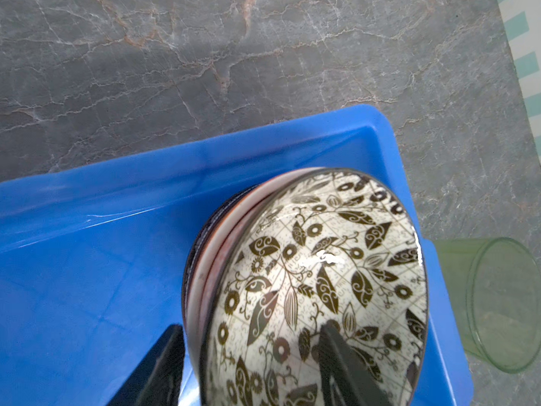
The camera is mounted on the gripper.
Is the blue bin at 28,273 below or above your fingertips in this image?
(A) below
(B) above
(B) above
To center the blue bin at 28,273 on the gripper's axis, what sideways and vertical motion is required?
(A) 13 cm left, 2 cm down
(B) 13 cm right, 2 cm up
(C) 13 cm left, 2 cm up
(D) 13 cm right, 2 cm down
(A) 13 cm left, 2 cm down
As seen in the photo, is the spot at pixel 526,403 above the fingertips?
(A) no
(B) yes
(A) no
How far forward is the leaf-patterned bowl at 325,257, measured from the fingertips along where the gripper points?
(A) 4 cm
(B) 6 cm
(B) 6 cm
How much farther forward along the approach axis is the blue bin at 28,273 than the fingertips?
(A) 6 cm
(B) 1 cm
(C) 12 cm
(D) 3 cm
(A) 6 cm
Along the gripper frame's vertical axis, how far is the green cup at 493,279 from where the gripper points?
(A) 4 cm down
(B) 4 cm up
(A) 4 cm down
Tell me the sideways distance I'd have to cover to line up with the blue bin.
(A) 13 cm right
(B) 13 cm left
(B) 13 cm left
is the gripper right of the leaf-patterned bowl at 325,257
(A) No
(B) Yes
(A) No
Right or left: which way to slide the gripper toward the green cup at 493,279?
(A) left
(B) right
(B) right
